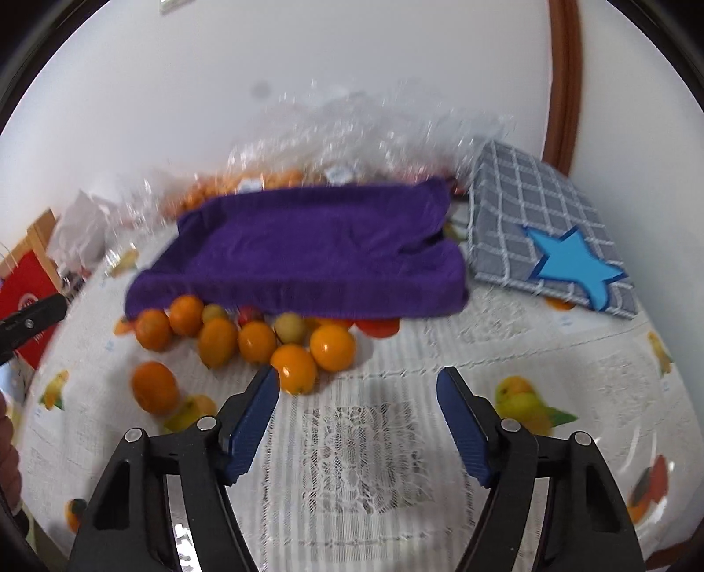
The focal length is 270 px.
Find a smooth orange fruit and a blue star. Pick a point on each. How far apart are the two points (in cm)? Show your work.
Smooth orange fruit: pixel (297, 368), depth ~ 17.6 cm
Blue star: pixel (568, 259), depth ~ 25.1 cm
Offset in the image plane ~ 30.9 cm
Depth offset = 25.1 - 17.6 = 7.5 cm
Total distance = sqrt(offset in the image plane**2 + depth offset**2) = sqrt(30.9**2 + 7.5**2) = 31.8 cm
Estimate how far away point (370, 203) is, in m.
0.362
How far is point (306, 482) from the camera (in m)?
0.138
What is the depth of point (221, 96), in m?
0.376
